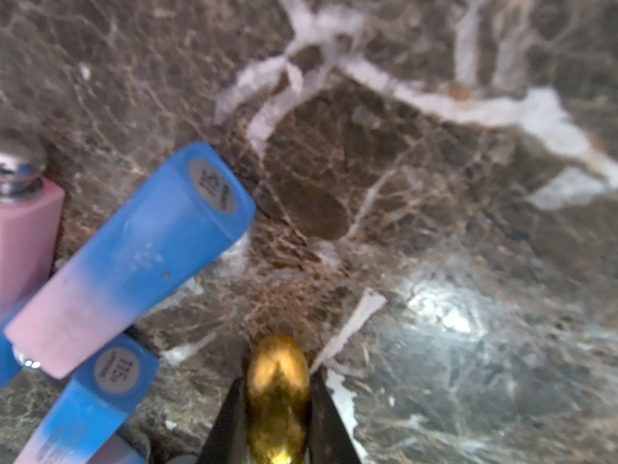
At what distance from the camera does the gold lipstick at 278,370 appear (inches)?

3.1

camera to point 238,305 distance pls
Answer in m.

0.085

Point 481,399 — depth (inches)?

3.7

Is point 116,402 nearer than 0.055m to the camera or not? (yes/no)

no

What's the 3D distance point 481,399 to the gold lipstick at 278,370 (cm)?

6.1

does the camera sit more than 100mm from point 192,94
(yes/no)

no

